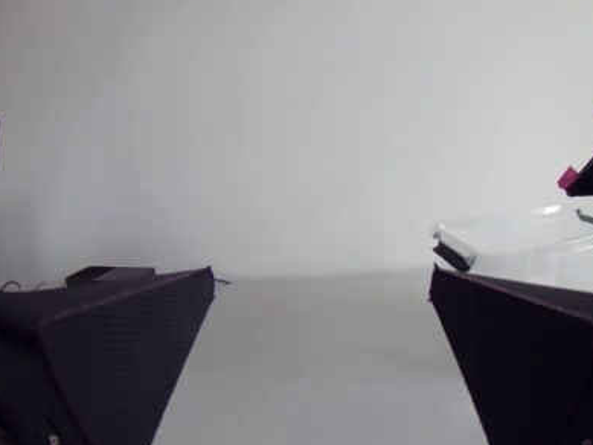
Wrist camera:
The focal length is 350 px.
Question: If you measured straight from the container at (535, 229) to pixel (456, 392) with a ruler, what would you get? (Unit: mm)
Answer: The distance is about 301 millimetres.

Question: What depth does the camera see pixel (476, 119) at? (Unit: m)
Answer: Somewhere near 0.699 metres.

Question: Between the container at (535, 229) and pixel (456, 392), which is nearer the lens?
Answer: Pixel (456, 392), it seems.

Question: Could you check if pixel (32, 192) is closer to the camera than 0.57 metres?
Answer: no

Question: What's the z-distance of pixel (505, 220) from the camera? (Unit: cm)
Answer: I'd say 47.4 centimetres.

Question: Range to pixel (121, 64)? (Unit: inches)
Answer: The camera is 31.4 inches from pixel (121, 64).

